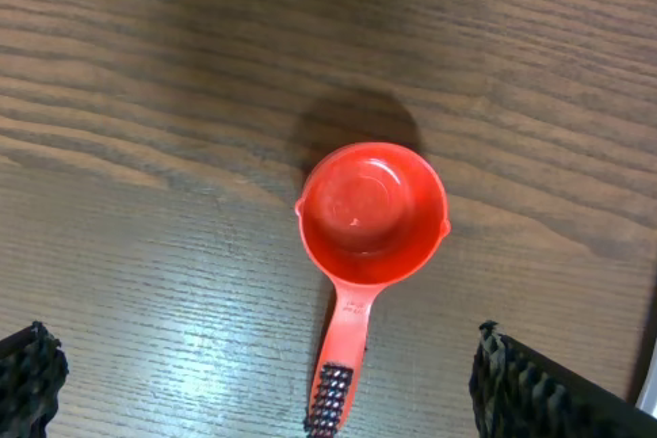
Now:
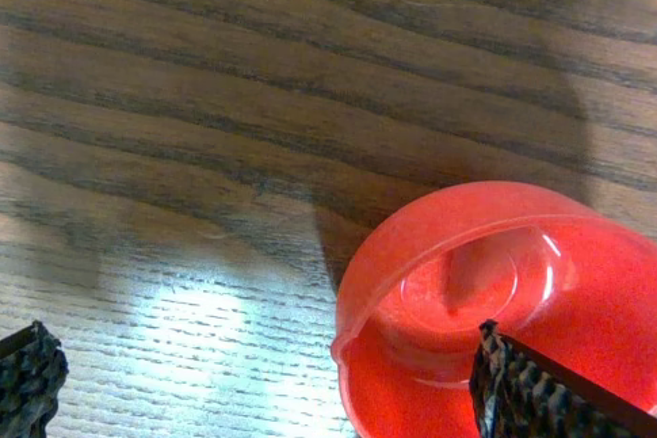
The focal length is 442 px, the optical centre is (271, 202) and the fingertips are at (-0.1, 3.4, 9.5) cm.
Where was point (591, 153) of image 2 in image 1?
[422, 141]
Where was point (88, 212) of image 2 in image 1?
[180, 169]
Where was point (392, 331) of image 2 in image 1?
[326, 225]
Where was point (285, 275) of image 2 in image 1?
[276, 203]
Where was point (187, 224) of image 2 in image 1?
[228, 175]
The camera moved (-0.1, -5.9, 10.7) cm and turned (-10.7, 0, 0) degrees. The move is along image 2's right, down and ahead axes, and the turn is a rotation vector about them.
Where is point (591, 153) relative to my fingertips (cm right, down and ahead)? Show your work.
In image 1: (422, 141)
Lens distortion: small
Without the rotation = (422, 141) rotated by (10.7, 0, 0) degrees = (429, 54)
Parallax in x = 429 - 591 = -162 px
Pixels from centre = 429 - 271 = 158 px
Depth = (focal length * move right - pixels from centre * move ahead) / parallax = (442 * (-0.1) - 158 * 10.7) / (-162) = (-44.2 - 1690.6) / (-162) = -1734.8 / (-162) = 10.7 cm
Right of the camera ≈ 7.9 cm
Down from the camera ≈ -1.2 cm
Offset = (right, down, depth) - fingertips = (7.9, -1.2, 10.7) - (-0.1, 3.4, 9.5) = (8.0, -4.6, 1.2) cm
Between the fingers? no
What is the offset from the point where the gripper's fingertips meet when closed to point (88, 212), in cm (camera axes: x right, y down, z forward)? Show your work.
In image 1: (180, 169)
Lens distortion: small
Without the rotation = (180, 169) rotated by (10.7, 0, 0) degrees = (177, 84)
Parallax in y = 84 - 212 = -128 px
Pixels from centre = 84 - 202 = -118 px
Depth = (focal length * move down - pixels from centre * move ahead) / parallax = (442 * (-5.9) - (-118) * 10.7) / (-128) = (-2607.8 - (-1262.6)) / (-128) = -1345.2 / (-128) = 10.5 cm
Right of the camera = (x - centre x) * depth / focal length = (88 - 271) * 10.5 / 442 = -4.3 cm
Down from the camera = (y - centre y) * depth / focal length = (212 - 202) * 10.5 / 442 = 0.2 cm
Offset = (right, down, depth) - fingertips = (-4.3, 0.2, 10.5) - (-0.1, 3.4, 9.5) = (-4.2, -3.2, 1.0) cm
Between the fingers? no
